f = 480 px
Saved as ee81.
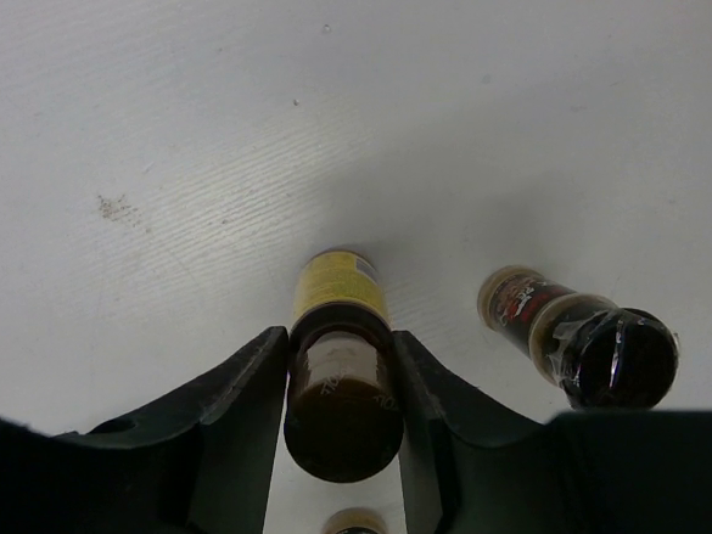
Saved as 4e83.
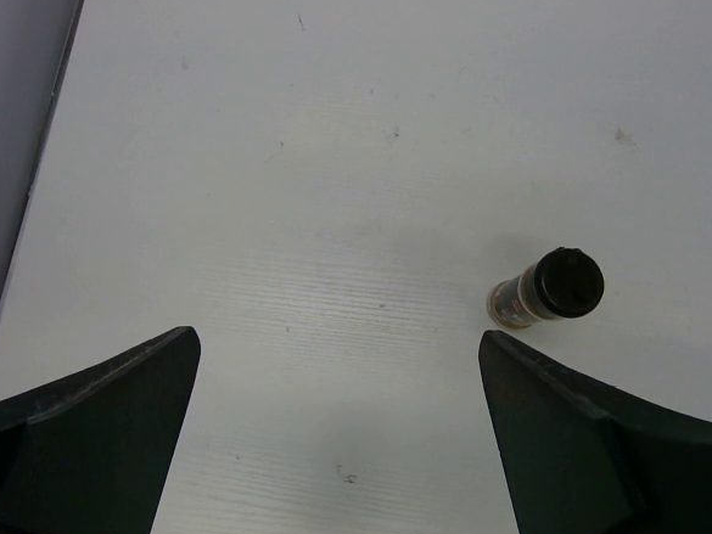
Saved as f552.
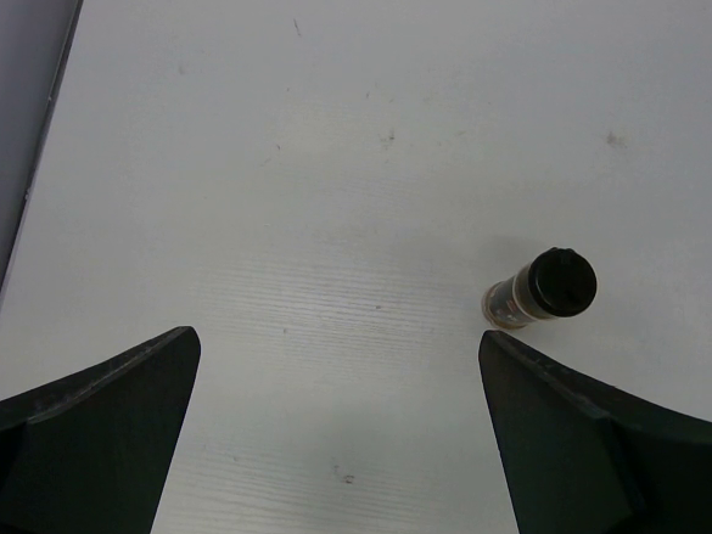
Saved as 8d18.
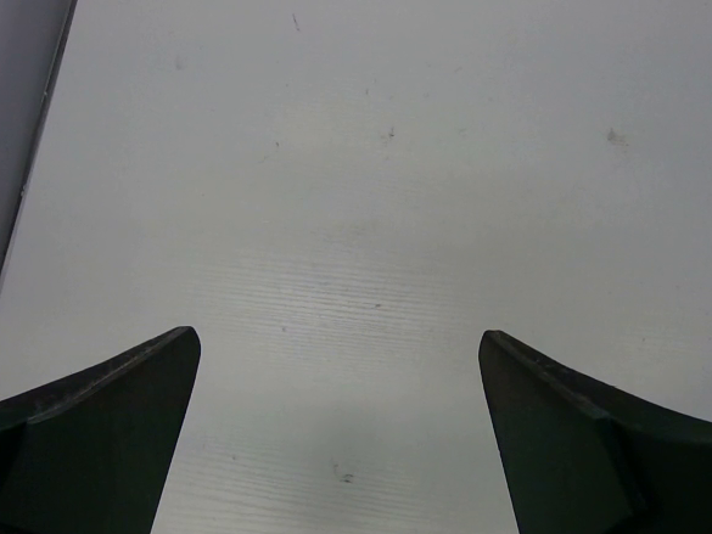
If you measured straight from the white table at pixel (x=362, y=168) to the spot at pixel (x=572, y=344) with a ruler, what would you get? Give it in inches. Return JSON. {"estimate_in": 8.6}
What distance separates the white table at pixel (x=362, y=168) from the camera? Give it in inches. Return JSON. {"estimate_in": 15.5}
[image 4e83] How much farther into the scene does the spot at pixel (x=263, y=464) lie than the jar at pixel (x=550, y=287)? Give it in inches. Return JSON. {"estimate_in": 2.9}
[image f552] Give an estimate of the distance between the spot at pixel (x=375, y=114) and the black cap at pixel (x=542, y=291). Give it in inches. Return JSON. {"estimate_in": 8.6}
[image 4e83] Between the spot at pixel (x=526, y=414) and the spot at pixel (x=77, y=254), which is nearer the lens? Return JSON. {"estimate": "spot at pixel (x=526, y=414)"}
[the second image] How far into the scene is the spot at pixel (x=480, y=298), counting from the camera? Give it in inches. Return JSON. {"estimate_in": 14.6}
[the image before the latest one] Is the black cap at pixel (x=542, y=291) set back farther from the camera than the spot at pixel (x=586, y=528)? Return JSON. {"estimate": true}
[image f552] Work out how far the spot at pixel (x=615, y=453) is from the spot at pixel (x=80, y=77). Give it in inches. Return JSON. {"estimate_in": 18.8}
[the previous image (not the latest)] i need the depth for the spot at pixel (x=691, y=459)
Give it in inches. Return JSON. {"estimate_in": 2.2}
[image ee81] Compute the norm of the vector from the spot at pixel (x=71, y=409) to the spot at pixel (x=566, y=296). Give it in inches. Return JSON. {"estimate_in": 10.2}
